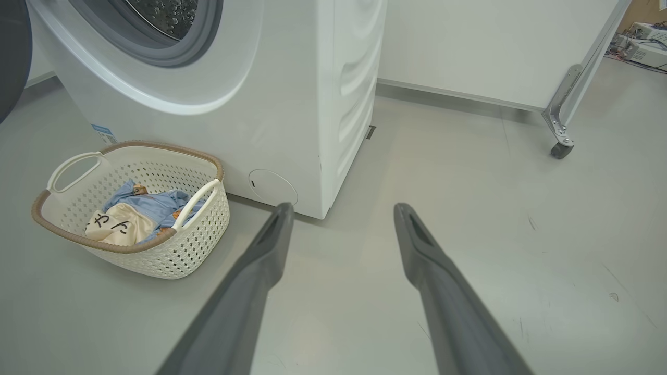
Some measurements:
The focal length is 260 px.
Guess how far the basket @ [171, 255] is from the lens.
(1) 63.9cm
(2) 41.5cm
(2) 41.5cm
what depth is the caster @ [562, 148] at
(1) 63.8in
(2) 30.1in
(2) 30.1in
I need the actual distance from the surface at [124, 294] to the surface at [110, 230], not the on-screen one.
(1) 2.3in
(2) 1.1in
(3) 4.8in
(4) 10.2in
(3) 4.8in
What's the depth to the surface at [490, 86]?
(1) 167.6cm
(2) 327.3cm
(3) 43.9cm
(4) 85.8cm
(4) 85.8cm
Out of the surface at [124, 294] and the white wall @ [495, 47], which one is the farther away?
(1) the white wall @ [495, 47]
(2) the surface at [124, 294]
(1) the white wall @ [495, 47]
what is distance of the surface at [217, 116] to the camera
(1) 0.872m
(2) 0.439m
(2) 0.439m
